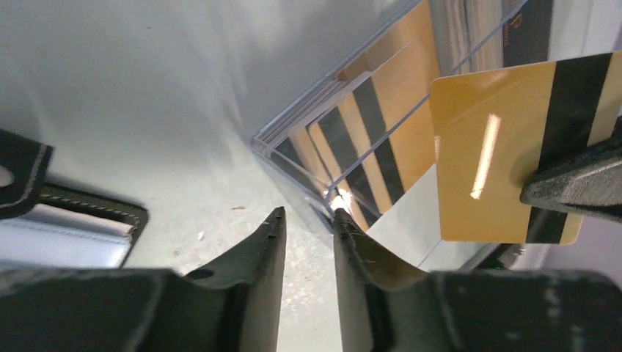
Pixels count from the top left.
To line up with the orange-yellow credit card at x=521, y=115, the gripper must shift right.
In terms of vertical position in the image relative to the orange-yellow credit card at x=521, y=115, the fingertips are further down.
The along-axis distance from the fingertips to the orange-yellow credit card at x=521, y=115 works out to 0.7 cm.
